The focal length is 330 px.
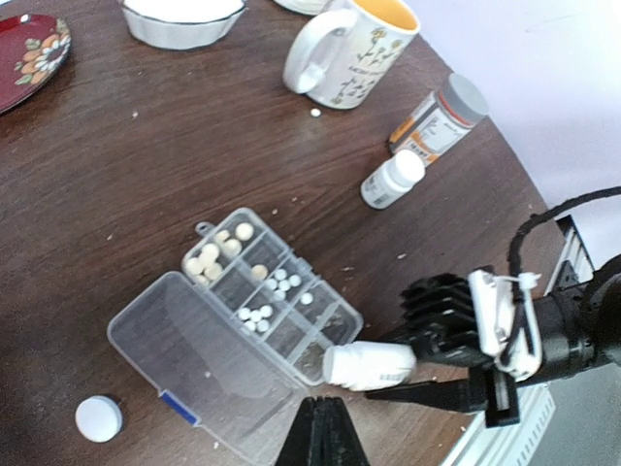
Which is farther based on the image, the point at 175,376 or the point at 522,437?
the point at 522,437

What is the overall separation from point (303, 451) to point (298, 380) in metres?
0.165

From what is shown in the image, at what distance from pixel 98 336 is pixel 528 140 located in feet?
2.229

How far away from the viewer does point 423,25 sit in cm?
54.7

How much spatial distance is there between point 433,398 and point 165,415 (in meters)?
0.170

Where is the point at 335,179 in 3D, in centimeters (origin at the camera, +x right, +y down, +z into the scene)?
(1.5, -5.9, 29.9)

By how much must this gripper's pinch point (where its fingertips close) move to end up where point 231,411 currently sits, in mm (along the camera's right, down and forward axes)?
(-61, 61, 104)

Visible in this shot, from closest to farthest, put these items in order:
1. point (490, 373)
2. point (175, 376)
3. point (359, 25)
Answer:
1. point (490, 373)
2. point (175, 376)
3. point (359, 25)

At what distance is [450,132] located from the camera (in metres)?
0.280

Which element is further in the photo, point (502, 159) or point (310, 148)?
point (502, 159)

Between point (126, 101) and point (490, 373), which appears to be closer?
point (490, 373)

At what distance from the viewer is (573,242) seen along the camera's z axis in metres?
0.492

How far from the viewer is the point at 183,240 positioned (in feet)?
0.734

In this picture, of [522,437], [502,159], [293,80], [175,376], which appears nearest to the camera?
[175,376]

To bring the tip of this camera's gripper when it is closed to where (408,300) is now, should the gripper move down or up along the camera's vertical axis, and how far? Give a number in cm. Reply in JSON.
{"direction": "up", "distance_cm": 2.9}

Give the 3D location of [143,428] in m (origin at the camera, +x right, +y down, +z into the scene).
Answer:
(-0.115, 0.121, 0.169)

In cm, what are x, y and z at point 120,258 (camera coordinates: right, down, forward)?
(-13.9, 1.1, 20.0)

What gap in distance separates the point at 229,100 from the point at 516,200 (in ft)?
1.375

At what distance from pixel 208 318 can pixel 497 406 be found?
19.1 centimetres

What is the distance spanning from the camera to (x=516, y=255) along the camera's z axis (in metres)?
0.170

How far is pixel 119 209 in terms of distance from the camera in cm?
21.0

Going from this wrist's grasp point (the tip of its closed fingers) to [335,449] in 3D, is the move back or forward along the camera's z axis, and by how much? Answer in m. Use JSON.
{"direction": "back", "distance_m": 0.028}

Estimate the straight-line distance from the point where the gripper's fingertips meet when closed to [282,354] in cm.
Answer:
13.5

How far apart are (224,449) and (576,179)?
2.139ft

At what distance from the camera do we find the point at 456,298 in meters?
0.122

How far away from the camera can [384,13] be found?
0.273 meters

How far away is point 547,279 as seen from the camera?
16.06 inches
